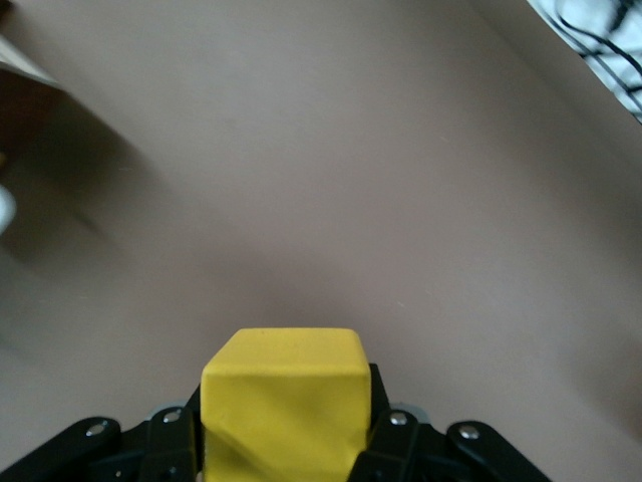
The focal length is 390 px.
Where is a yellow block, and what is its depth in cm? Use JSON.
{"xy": [286, 391], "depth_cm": 10.9}
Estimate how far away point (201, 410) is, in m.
0.116
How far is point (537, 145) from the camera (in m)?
0.432
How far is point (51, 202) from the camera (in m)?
0.412
